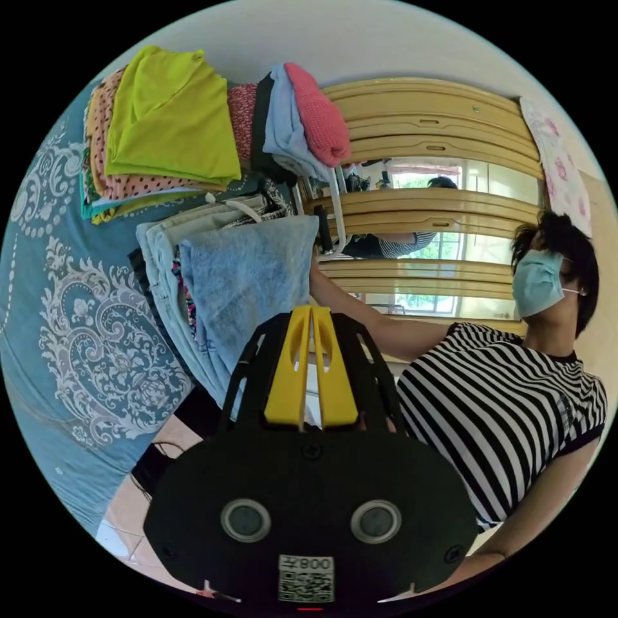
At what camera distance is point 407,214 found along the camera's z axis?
444mm
